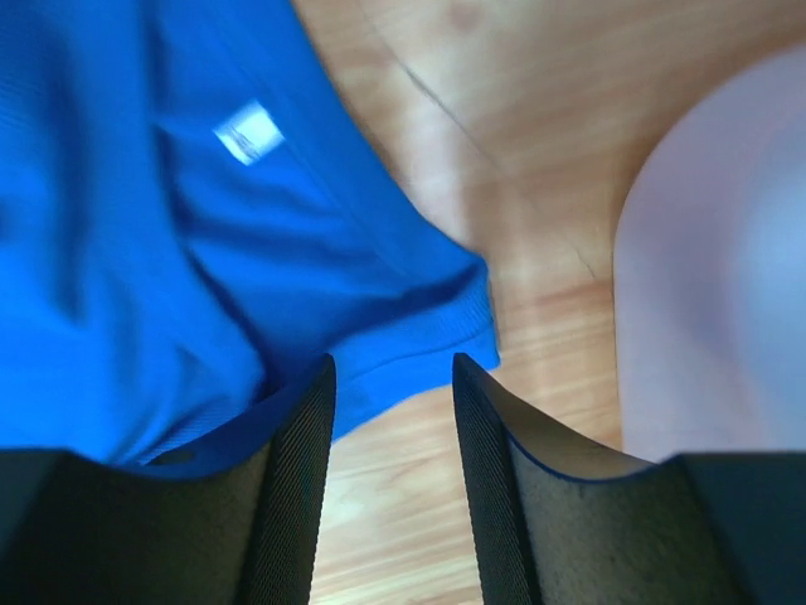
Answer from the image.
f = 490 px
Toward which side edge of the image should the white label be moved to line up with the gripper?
right
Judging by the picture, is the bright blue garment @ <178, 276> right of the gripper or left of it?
left
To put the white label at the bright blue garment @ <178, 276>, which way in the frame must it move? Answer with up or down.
down
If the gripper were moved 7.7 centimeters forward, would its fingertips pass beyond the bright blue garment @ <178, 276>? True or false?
true
